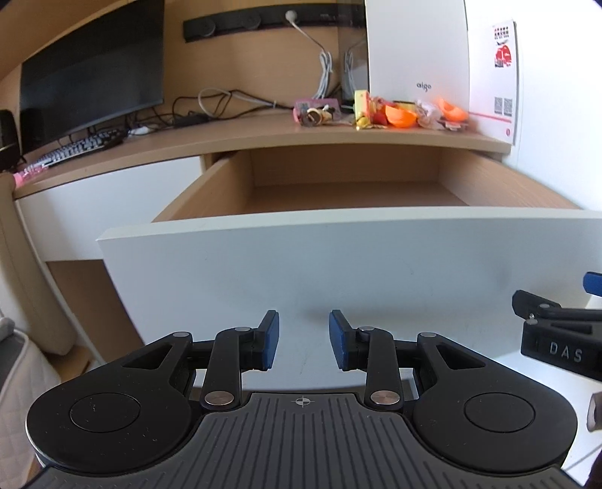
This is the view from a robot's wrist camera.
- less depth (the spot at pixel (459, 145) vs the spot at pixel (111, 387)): The spot at pixel (111, 387).
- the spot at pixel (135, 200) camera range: 36.3 centimetres.
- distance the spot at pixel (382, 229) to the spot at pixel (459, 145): 30.2 centimetres.
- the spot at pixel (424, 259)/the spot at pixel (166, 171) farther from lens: The spot at pixel (166, 171).
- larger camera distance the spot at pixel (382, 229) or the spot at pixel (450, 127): The spot at pixel (450, 127).
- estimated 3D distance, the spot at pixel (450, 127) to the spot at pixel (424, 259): 32.4 centimetres.
